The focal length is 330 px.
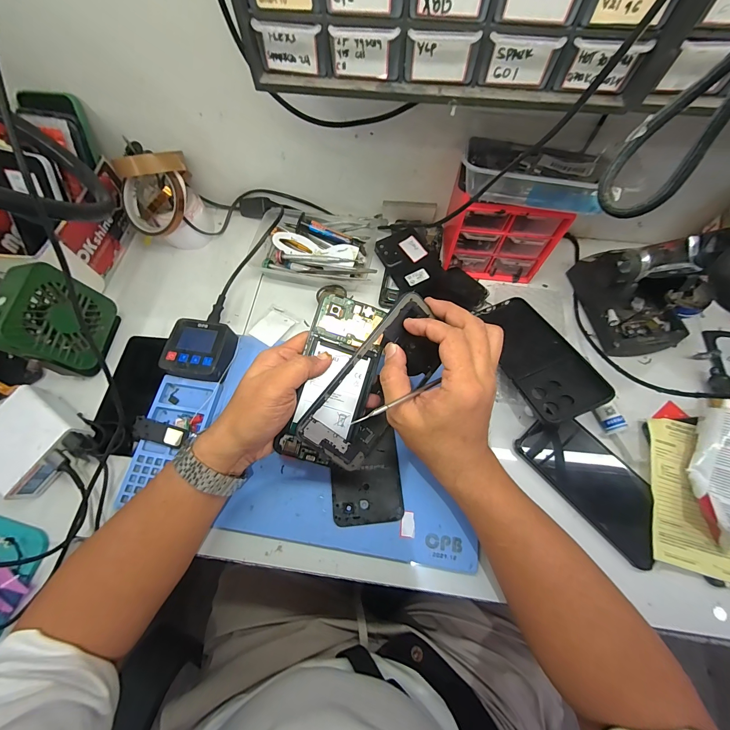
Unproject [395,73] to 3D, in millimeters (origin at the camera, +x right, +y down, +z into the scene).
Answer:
(24, -222, 250)

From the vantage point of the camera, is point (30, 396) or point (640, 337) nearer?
point (30, 396)

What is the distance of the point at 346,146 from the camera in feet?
1.385

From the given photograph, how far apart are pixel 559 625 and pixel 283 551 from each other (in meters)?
0.252

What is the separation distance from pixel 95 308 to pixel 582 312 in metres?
0.624

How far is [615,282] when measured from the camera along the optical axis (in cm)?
37.6

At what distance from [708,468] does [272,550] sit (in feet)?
1.509

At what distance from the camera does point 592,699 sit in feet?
0.815

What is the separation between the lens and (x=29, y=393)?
1.181 ft

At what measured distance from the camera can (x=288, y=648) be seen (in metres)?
0.413

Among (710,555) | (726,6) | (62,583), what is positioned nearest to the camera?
(726,6)

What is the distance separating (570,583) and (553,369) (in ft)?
0.682

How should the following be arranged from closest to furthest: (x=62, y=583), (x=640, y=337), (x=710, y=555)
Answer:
(x=62, y=583)
(x=710, y=555)
(x=640, y=337)

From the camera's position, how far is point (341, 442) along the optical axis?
301mm

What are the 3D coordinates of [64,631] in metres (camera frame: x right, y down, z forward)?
(-0.243, 0.216, 0.266)

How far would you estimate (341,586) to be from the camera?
21.32 inches

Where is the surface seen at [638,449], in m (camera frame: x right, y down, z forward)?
(0.309, 0.096, 0.372)

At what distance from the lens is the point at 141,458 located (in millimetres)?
365

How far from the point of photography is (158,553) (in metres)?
0.291

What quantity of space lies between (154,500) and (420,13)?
0.420 metres

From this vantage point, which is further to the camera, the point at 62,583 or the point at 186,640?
the point at 186,640

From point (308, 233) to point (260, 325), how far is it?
0.151 meters
